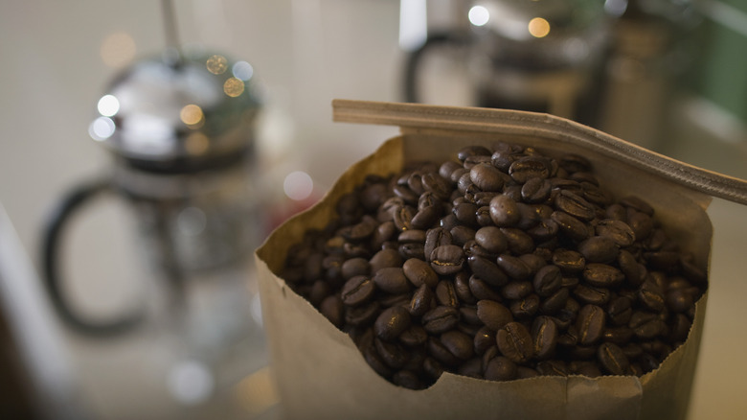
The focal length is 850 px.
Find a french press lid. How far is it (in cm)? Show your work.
Position in the image: (179, 112)
Edge pixels: (89, 128), (258, 103)
Size in pixels = sqrt((258 - 89)^2 + (128 - 103)^2) = 171 px
Physical size ≈ 9.1 cm
Depth = focal length * physical size / size in pixels = 850 * 9.1 / 171 = 45.2 cm
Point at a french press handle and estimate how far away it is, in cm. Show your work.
Position in the image: (54, 265)
Edge pixels: (65, 194), (86, 334)
Size in pixels = sqrt((86 - 65)^2 + (334 - 194)^2) = 142 px
Physical size ≈ 9.1 cm
Depth = focal length * physical size / size in pixels = 850 * 9.1 / 142 = 54.5 cm
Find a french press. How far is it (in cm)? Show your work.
Position in the image: (174, 184)
Edge pixels: (140, 322), (194, 52)
Size in pixels = sqrt((194 - 140)^2 + (322 - 52)^2) = 275 px
Physical size ≈ 15.9 cm
Depth = focal length * physical size / size in pixels = 850 * 15.9 / 275 = 49.1 cm
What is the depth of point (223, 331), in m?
0.658
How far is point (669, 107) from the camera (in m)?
0.570
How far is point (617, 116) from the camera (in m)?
0.556
